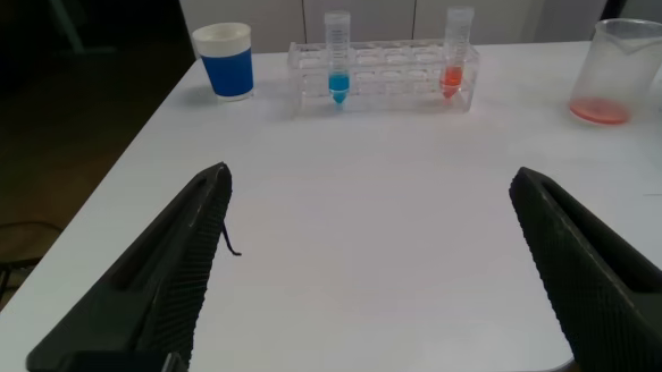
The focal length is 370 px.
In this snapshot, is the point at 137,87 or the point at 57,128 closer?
the point at 57,128

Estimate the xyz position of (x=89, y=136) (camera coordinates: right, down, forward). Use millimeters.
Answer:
(-1267, -259, 1931)

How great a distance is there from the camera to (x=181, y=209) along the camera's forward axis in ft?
0.309

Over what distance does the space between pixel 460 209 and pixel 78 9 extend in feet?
11.715

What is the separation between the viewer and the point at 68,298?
0.958 ft

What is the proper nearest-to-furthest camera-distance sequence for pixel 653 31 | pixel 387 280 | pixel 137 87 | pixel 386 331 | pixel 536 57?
pixel 386 331, pixel 387 280, pixel 653 31, pixel 536 57, pixel 137 87

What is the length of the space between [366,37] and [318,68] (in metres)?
0.985

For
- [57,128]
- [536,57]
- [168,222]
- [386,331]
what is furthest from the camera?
[57,128]

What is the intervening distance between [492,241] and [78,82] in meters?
2.886

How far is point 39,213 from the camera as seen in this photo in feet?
4.923

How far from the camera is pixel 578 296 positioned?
82mm

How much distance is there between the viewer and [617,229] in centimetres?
31.9

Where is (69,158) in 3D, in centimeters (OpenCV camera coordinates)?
(-127.2, -13.5, 179.3)

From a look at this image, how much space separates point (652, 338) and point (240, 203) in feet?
1.111

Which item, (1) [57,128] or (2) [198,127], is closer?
(2) [198,127]

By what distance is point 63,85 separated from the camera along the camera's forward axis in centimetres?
241.9

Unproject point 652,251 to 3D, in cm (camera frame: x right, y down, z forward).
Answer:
(26.8, 5.4, 29.8)

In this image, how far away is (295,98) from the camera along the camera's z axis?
19.27 inches

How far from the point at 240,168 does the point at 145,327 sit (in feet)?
1.155

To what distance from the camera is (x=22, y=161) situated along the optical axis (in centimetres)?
178.7

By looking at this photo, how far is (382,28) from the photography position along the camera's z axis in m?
1.350

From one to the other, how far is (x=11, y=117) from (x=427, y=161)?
2.627 metres
